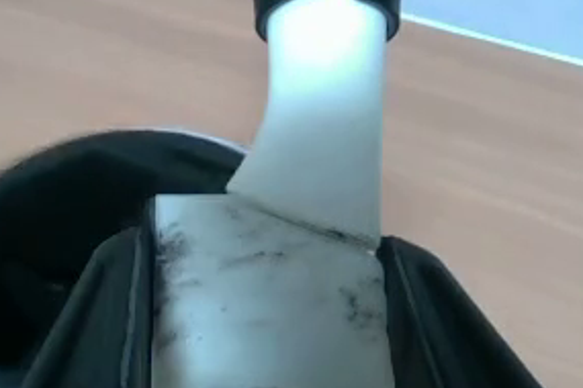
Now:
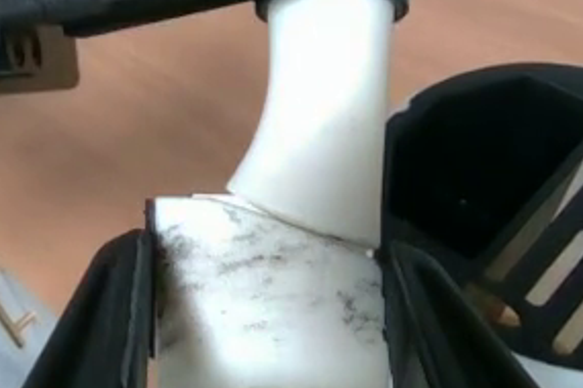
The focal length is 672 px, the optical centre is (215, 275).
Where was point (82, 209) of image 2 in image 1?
out of view
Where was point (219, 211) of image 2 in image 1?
moved
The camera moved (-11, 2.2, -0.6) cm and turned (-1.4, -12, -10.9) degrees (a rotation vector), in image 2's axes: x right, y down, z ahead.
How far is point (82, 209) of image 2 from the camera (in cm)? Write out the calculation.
In image 1: out of view, so can't triangulate
Depth ≈ 54.3 cm
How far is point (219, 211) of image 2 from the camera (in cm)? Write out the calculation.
In image 1: it moved, so can't triangulate
Depth ≈ 13.6 cm
